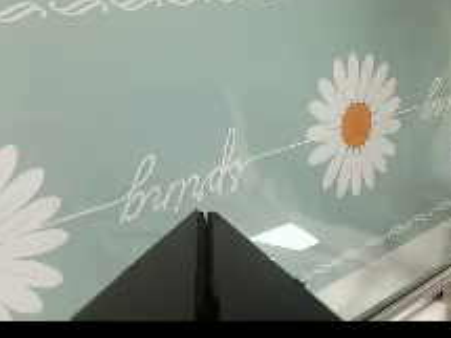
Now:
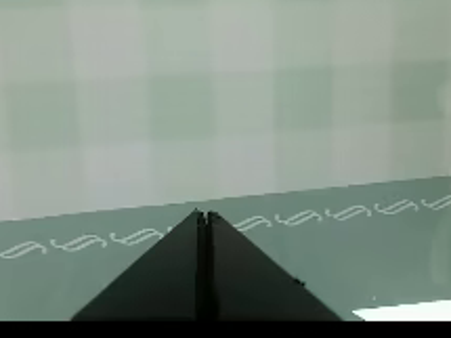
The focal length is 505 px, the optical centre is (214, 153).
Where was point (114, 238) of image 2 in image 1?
out of view
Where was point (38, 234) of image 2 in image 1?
out of view
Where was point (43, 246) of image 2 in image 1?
out of view
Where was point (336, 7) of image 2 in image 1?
out of view
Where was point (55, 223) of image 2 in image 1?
out of view
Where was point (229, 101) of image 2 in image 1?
out of view
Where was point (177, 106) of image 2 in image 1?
out of view
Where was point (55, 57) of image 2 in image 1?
out of view
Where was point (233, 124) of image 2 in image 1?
out of view
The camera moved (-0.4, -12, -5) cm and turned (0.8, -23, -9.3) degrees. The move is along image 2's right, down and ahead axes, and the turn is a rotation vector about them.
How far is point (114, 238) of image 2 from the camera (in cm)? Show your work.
Same point in image 1: out of view, so can't triangulate
Depth ≈ 30.4 cm
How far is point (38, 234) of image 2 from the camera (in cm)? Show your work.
Same point in image 1: out of view, so can't triangulate
Depth ≈ 29.5 cm
